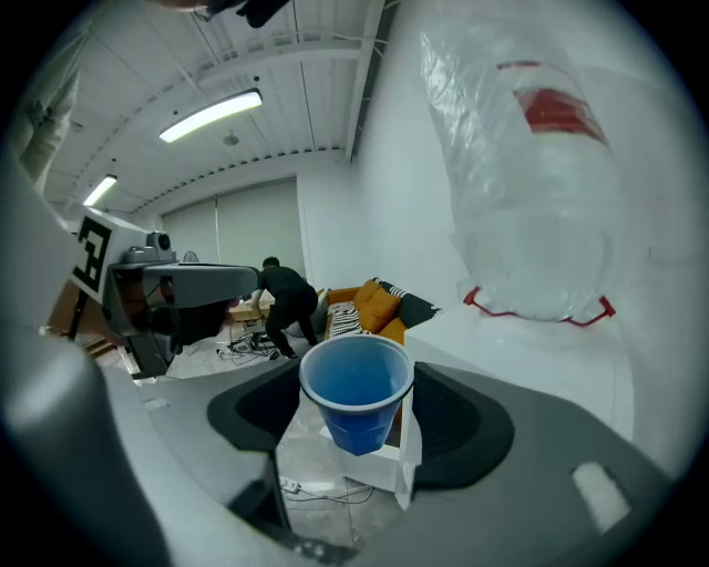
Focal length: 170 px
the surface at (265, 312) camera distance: 1873mm.
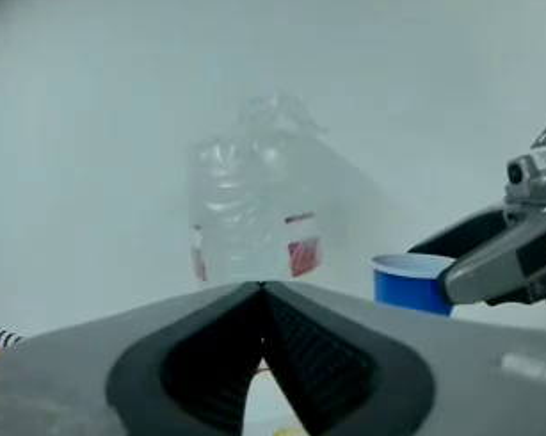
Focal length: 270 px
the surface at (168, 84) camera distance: 746mm.
